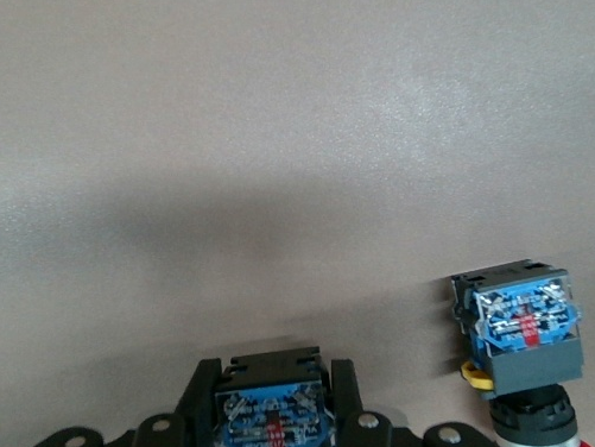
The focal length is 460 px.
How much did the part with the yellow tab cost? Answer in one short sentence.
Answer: I can't tell its price from the photo.
Looking at this photo, what's the depth of point (203, 397)? Use cm. No need to be exact.
Answer: 13cm or so.
What's the distance from my viewpoint to point (552, 64)? Use cm. No need to be exact.
Answer: About 17cm.
Find the distance between the spot at (526, 386) and the camera. Use cm. No need to be exact.
Answer: About 15cm from the camera.
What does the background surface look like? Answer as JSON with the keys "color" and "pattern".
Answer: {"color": "grey", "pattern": "plain"}
Camera-to-point (321, 318) range? Use cm. No need to be exact.
Answer: Roughly 18cm from the viewpoint.
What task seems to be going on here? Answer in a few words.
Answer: Handling small electrical parts
